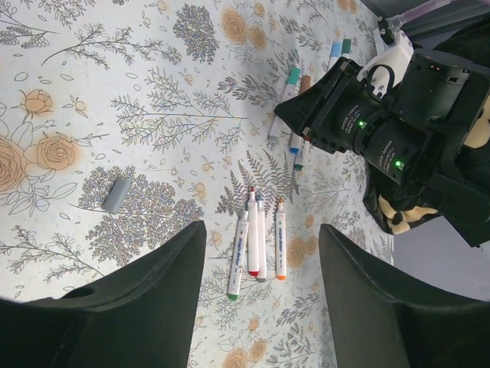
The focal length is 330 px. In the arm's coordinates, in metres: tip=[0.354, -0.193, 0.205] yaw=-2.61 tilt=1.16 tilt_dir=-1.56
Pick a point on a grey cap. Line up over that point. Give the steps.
Grey cap: at (115, 199)
Spot straight below the gripper: (93, 215)
Gap right in the image ≈ 0.016 m
Gap up in the image ≈ 0.014 m
Image right, in the arm's axes = (cos(yaw), sin(yaw)) = (cos(-2.61), sin(-2.61)) = (-0.862, -0.507)
Image up, in the arm's axes = (-sin(yaw), cos(yaw)) = (0.507, -0.862)
Move = gap right × image right + gap up × image up = 0.016 × (-0.862, -0.507) + 0.014 × (0.507, -0.862) = (-0.007, -0.020) m
Goal = tip + move = (0.354, -0.193) + (-0.007, -0.020) = (0.347, -0.213) m
Length of the move = √((-0.007)² + (-0.020)²) = 0.021 m
Lined up already (within 0.02 m)? 0.021 ≥ 0.02, so no
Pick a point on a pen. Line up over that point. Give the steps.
Pen: at (243, 224)
Spot straight below the gripper: (93, 215)
Gap right in the image ≈ 0.169 m
Gap up in the image ≈ -0.015 m
Image right, in the arm's axes = (cos(yaw), sin(yaw)) = (cos(-2.61), sin(-2.61)) = (-0.862, -0.507)
Image up, in the arm's axes = (-sin(yaw), cos(yaw)) = (0.507, -0.862)
Move = gap right × image right + gap up × image up = 0.169 × (-0.862, -0.507) + (-0.015) × (0.507, -0.862) = (-0.153, -0.073) m
Goal = tip + move = (0.354, -0.193) + (-0.153, -0.073) = (0.201, -0.266) m
Length of the move = √((-0.153)² + (-0.073)²) = 0.170 m
Lined up already (within 0.02 m)? 0.170 ≥ 0.02, so no
